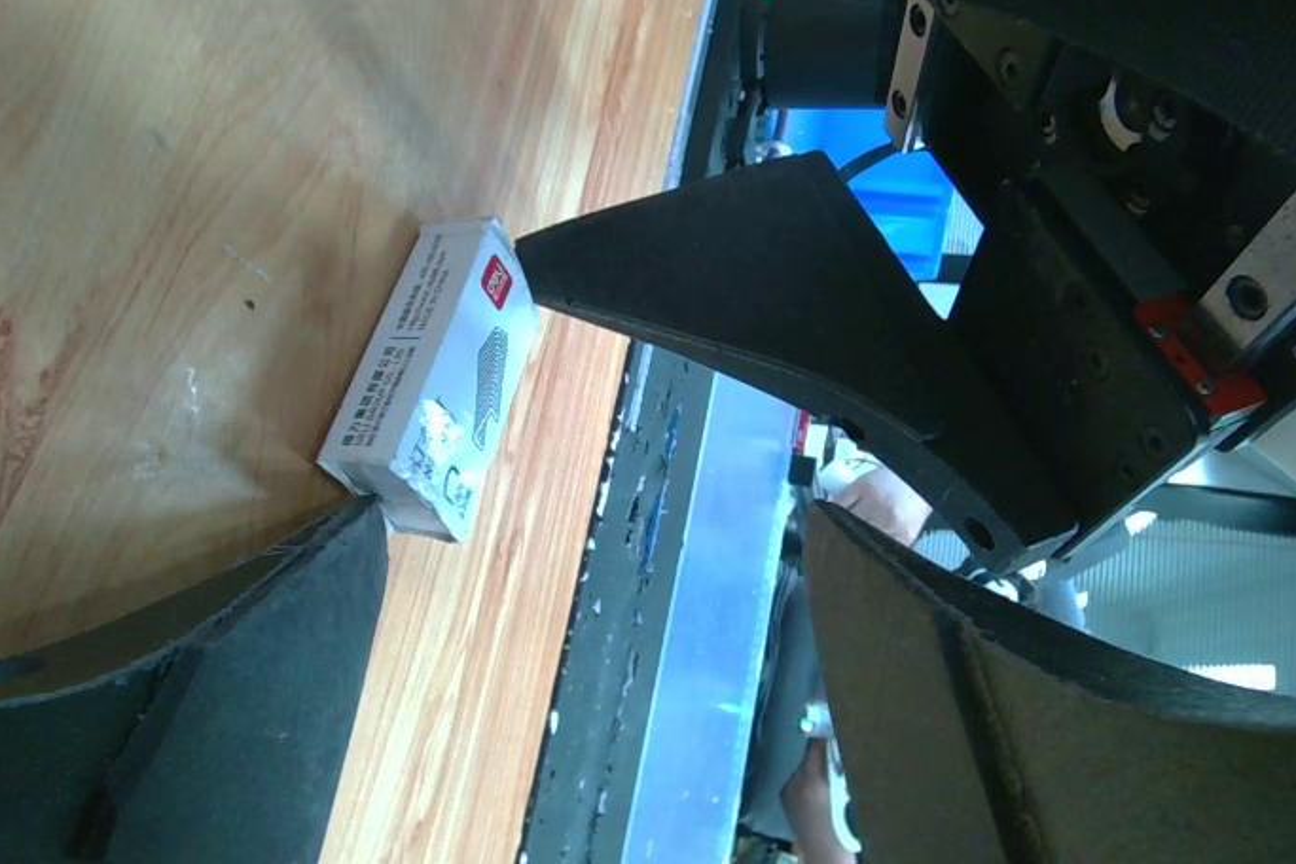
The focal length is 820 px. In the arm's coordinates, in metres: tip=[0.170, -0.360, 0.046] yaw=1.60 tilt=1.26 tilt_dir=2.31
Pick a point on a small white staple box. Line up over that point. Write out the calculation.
Small white staple box: pixel (410, 448)
Going straight down, the gripper lands at: (471, 494)
Offset right in the picture ≈ -0.019 m
Offset up in the picture ≈ 0.014 m
Picture right, in the arm's axes = (cos(yaw), sin(yaw)) = (cos(1.60), sin(1.60)) = (-0.029, 1.000)
Picture up, in the arm's axes = (-sin(yaw), cos(yaw)) = (-1.000, -0.029)
Move = offset right * picture right + offset up * picture up = -0.019 * (-0.029, 1.000) + 0.014 * (-1.000, -0.029) = (-0.013, -0.019) m
Goal = tip + move = (0.170, -0.360) + (-0.013, -0.019) = (0.157, -0.379) m
Length of the move = sqrt((-0.013)^2 + (-0.019)^2) = 0.023 m
Already lined up (within 0.02 m)? 0.023 >= 0.02, so no
